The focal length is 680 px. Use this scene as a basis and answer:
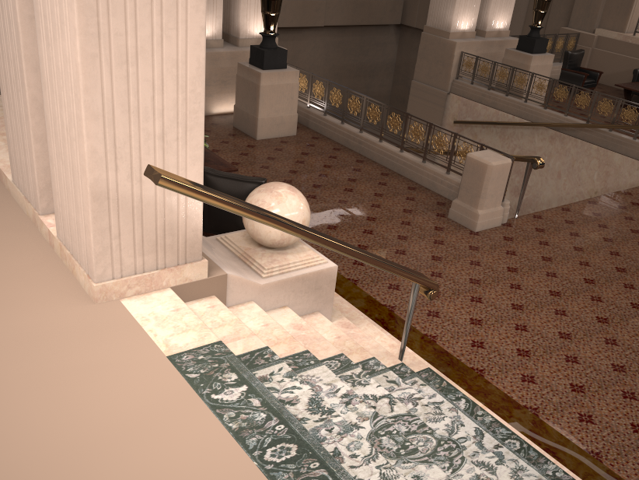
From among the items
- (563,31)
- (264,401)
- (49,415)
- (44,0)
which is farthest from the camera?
(563,31)

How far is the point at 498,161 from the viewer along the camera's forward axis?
7.73 m

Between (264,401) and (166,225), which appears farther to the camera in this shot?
(166,225)

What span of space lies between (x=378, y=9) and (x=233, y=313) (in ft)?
59.4

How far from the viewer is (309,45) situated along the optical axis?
2052 cm

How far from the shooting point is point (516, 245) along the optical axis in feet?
25.3

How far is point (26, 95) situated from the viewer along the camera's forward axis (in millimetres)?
4346

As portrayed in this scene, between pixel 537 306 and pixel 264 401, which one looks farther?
pixel 537 306

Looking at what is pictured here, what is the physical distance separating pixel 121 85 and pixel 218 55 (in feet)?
24.5

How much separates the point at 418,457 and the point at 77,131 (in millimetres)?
2483

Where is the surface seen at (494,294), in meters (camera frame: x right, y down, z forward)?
(1.68, 0.53, 6.64)

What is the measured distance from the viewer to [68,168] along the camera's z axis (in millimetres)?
3922

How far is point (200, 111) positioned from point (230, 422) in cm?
177

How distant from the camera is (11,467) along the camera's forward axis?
9.15 ft

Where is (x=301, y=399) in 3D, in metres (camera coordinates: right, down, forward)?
(-0.10, 0.85, 3.61)

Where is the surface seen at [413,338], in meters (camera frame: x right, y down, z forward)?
(0.79, 0.83, 5.79)

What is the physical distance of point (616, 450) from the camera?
475 cm

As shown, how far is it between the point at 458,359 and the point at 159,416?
3.06 metres

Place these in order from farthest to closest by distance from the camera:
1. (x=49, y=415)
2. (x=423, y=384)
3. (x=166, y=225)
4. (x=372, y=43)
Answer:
(x=372, y=43), (x=423, y=384), (x=166, y=225), (x=49, y=415)

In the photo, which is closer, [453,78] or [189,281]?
[189,281]

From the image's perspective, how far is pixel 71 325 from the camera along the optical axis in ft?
12.4

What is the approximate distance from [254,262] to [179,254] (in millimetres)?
802

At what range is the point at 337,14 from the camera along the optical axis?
19994 mm
